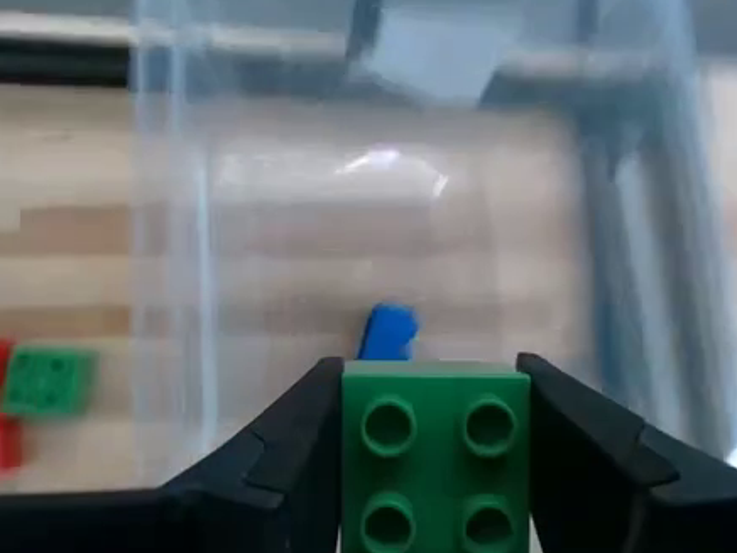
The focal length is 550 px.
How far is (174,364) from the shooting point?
0.291 metres

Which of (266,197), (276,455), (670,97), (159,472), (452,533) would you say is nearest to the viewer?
(276,455)

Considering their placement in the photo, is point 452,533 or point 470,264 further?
point 470,264

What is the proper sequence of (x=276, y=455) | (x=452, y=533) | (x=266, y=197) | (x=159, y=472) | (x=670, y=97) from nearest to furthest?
(x=276, y=455)
(x=452, y=533)
(x=159, y=472)
(x=266, y=197)
(x=670, y=97)

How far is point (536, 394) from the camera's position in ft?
0.286

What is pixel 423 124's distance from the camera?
33.2 centimetres

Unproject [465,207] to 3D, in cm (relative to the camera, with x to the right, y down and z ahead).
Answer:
(5.8, -4.1, 32.6)

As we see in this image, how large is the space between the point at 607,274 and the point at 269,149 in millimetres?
214

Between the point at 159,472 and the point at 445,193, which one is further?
the point at 445,193

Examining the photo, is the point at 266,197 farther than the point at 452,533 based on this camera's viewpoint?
Yes

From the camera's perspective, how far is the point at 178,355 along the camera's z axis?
29.2cm

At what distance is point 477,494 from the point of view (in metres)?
0.089

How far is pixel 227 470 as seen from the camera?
0.063 metres

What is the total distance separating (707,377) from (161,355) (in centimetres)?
30.5

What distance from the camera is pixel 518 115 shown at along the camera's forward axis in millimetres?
341

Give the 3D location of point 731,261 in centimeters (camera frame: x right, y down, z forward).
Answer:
(22.9, -1.0, 33.8)

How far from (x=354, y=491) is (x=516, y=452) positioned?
0.089ft

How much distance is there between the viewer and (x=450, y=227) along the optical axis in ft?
1.058

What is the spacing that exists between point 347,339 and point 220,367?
0.227 feet

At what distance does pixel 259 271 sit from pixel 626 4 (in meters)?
0.302

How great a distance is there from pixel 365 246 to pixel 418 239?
0.102ft

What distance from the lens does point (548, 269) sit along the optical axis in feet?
1.066

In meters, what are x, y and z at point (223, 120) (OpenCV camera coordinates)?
(-0.083, -0.089, 0.318)
